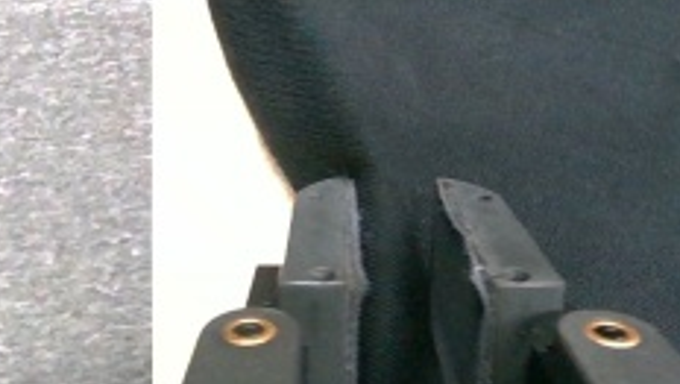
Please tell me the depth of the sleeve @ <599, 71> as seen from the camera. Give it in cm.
14.0 cm from the camera.
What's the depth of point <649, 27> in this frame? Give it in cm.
I'd estimate 14.8 cm.
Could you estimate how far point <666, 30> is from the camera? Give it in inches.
About 5.8 in from the camera.
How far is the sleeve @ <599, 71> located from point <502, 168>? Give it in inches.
It's about 1.7 in.
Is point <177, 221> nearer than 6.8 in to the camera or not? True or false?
True.
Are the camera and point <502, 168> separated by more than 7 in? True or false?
False.
